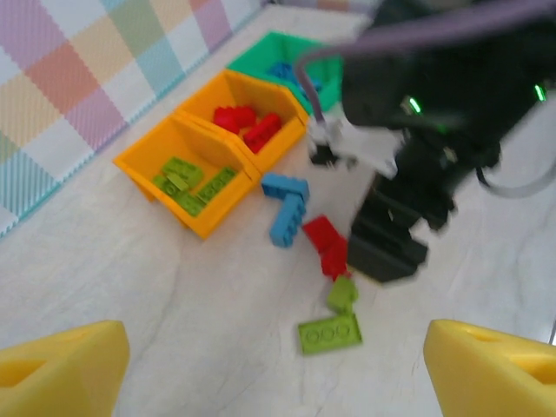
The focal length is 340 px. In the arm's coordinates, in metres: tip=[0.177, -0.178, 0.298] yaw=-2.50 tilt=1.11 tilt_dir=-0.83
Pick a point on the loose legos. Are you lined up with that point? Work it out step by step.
Loose legos: pixel (334, 326)
Going straight down, the gripper lands: below the picture
Gap right in the picture ~ 0.008 m
Gap up in the picture ~ 0.090 m
Picture right, in the arm's axes = (cos(yaw), sin(yaw)) = (cos(-2.50), sin(-2.50)) = (-0.801, -0.598)
Picture up, in the arm's axes = (-sin(yaw), cos(yaw)) = (0.598, -0.801)
Move = gap right * picture right + gap up * picture up = 0.008 * (-0.801, -0.598) + 0.090 * (0.598, -0.801) = (0.047, -0.077) m
Target = tip + move = (0.177, -0.178) + (0.047, -0.077) = (0.224, -0.255) m
Distance to move = sqrt(0.047**2 + (-0.077)**2) = 0.090 m
Lined up (within 0.02 m)? 0.090 >= 0.02, so no
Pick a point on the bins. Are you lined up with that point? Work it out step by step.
Bins: pixel (222, 208)
Going straight down, the gripper lands: below the picture
Gap right in the picture ~ -0.119 m
Gap up in the picture ~ 0.246 m
Picture right, in the arm's axes = (cos(yaw), sin(yaw)) = (cos(-2.50), sin(-2.50)) = (-0.801, -0.598)
Picture up, in the arm's axes = (-sin(yaw), cos(yaw)) = (0.598, -0.801)
Move = gap right * picture right + gap up * picture up = -0.119 * (-0.801, -0.598) + 0.246 * (0.598, -0.801) = (0.242, -0.126) m
Target = tip + move = (0.177, -0.178) + (0.242, -0.126) = (0.419, -0.304) m
Distance to move = sqrt(0.242**2 + (-0.126)**2) = 0.273 m
Lined up (within 0.02 m)? 0.273 >= 0.02, so no
